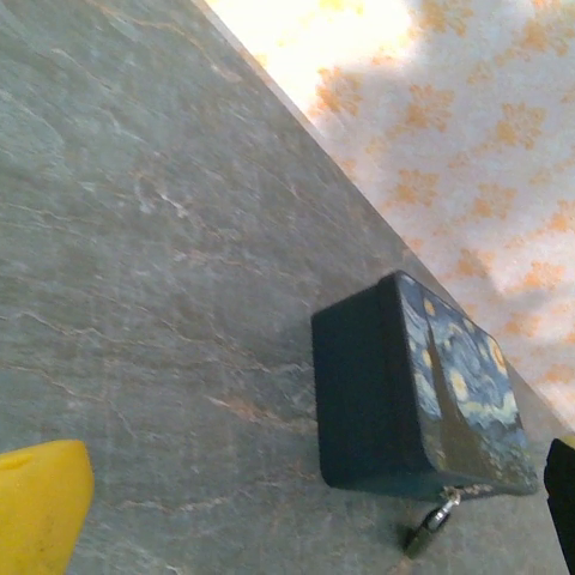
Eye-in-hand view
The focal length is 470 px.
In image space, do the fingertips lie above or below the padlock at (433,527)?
above

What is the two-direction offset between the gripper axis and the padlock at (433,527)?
right by 7.8 cm, down by 20.2 cm

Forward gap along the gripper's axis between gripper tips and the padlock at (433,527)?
roughly 13.9 cm

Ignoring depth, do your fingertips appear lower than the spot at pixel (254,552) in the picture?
no

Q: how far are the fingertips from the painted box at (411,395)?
roughly 17.8 cm

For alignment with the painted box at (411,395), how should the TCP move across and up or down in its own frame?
right by 5.3 cm, down by 9.5 cm

